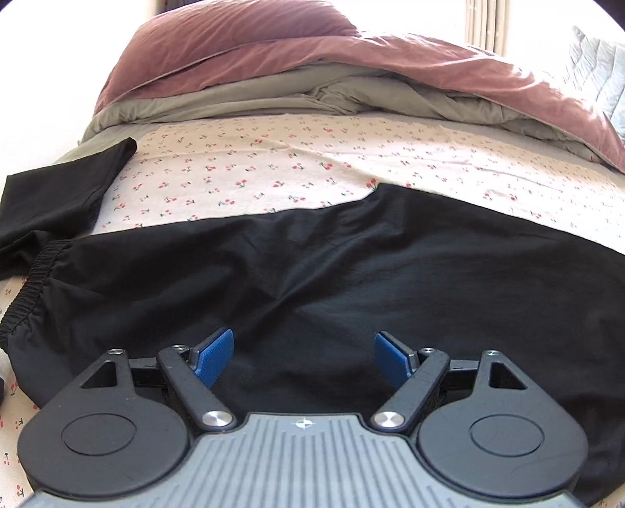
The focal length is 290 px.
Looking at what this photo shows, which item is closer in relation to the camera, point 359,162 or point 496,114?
point 359,162

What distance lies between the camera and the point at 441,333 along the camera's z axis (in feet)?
0.57

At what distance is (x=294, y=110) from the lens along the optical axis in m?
0.52

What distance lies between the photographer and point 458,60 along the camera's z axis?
461 millimetres

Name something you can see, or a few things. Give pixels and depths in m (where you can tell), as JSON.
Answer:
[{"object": "elastic waistband", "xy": [29, 281]}, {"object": "cherry-print bed sheet", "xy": [273, 167], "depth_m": 0.348}, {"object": "light quilted pillow", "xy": [597, 74]}]

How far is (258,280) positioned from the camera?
0.673ft

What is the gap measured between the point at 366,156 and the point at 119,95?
0.66 metres

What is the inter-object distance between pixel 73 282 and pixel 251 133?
13.84 inches

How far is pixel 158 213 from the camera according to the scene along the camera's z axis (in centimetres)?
29.5

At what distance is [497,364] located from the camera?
79 millimetres

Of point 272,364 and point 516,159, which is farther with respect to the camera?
point 516,159

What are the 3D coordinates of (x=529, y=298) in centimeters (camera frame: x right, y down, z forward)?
(18.6, 2.6, 18.6)

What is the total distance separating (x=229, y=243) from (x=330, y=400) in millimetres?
142

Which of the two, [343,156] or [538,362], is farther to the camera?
[343,156]

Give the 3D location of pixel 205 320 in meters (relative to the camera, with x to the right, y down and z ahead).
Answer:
(-0.066, 0.036, 0.186)

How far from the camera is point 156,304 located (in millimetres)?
190

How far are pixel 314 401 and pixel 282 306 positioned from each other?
0.222ft

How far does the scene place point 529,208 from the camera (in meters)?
0.28
